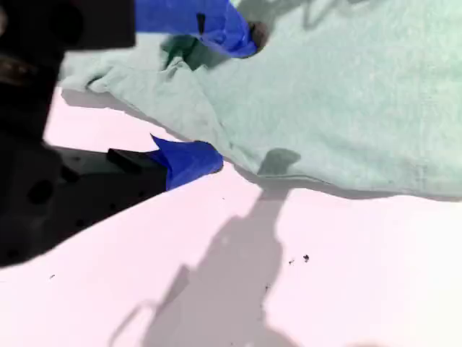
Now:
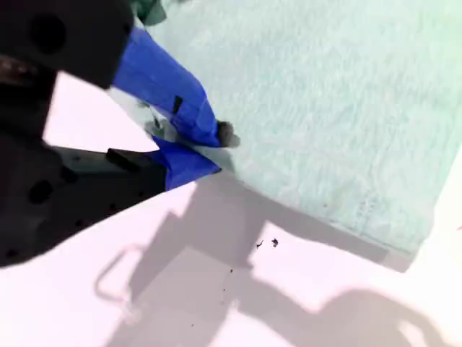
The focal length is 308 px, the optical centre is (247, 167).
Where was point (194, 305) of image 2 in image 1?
[234, 317]
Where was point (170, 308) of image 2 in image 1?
[210, 322]
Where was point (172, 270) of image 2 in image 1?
[210, 286]
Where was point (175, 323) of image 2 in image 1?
[217, 337]
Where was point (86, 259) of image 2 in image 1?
[123, 284]
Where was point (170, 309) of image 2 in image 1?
[210, 324]
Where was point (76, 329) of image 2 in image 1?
out of view
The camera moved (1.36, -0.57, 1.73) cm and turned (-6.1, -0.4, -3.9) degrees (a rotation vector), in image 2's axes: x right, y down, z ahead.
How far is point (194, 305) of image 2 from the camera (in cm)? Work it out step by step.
Same point in image 1: (234, 317)
Lens distortion: too large to triangulate
Estimated depth ≈ 13.9 cm
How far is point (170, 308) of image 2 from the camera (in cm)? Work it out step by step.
Same point in image 1: (210, 322)
Lens distortion: too large to triangulate
Estimated depth ≈ 14.4 cm
